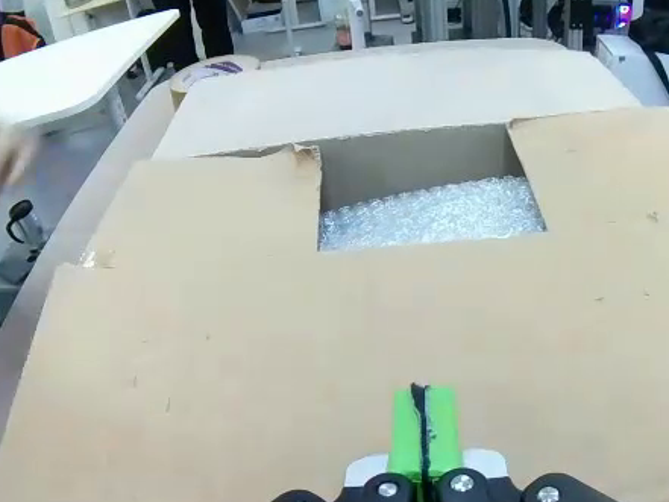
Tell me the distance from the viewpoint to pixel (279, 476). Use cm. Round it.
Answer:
Measured from the camera, pixel (279, 476) is 15 centimeters away.
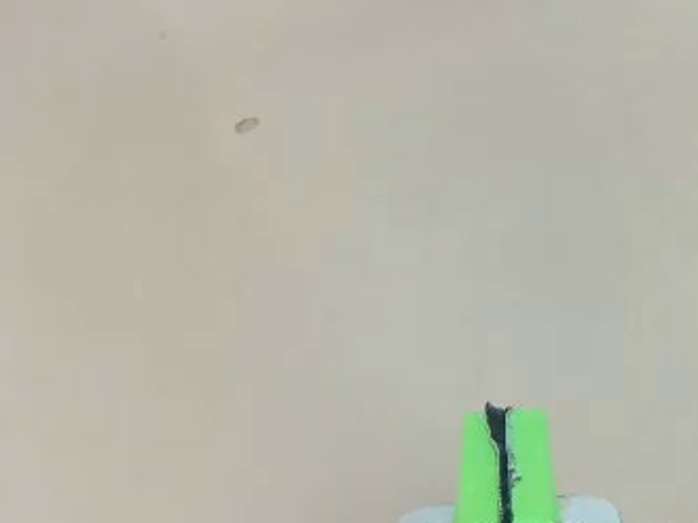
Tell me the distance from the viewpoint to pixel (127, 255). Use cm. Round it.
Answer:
Measured from the camera, pixel (127, 255) is 47 centimeters away.
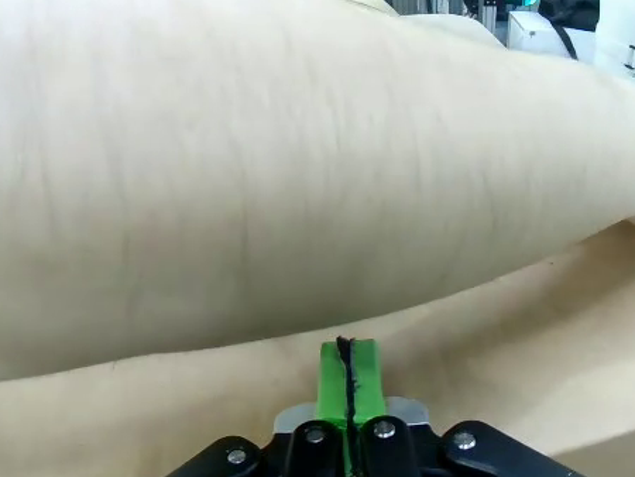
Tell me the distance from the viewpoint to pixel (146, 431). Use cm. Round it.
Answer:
Measured from the camera, pixel (146, 431) is 16 centimeters away.
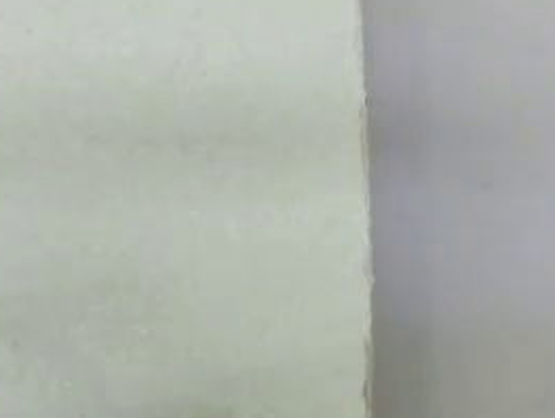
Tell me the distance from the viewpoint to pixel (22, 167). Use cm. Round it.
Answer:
Measured from the camera, pixel (22, 167) is 12 centimeters away.
